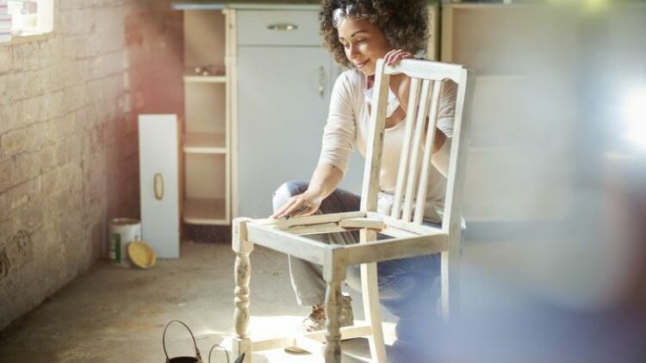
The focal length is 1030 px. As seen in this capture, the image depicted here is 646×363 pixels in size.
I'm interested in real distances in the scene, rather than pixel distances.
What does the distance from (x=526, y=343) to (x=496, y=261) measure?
989 millimetres

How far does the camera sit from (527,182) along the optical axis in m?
4.51

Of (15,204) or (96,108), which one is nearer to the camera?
(15,204)

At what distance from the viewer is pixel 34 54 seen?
3.37 meters

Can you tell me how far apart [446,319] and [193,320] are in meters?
1.14

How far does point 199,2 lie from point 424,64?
2306mm

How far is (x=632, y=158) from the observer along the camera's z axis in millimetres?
4766

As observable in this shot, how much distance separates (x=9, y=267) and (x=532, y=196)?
229 cm

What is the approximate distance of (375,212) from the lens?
2674 mm

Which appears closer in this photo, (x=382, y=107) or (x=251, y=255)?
(x=382, y=107)

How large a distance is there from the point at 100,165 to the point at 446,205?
80.8 inches

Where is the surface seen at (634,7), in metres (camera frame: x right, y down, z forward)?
(1.42, -0.80, 4.71)

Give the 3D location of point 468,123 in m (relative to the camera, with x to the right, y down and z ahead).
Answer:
(0.33, -0.13, 2.38)

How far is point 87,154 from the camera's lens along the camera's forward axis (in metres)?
3.93

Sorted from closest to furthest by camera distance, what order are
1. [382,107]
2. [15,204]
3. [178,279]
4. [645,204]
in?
[382,107], [15,204], [178,279], [645,204]

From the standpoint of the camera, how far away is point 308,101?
424cm

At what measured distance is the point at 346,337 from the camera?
2.72 m

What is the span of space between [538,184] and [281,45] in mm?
1287

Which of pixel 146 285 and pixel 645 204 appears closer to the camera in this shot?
pixel 146 285

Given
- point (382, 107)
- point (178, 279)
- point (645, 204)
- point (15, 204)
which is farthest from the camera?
point (645, 204)

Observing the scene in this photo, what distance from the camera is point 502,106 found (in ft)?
14.5

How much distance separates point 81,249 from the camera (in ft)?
12.8

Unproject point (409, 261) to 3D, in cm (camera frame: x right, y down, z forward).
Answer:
(24, 22, 284)
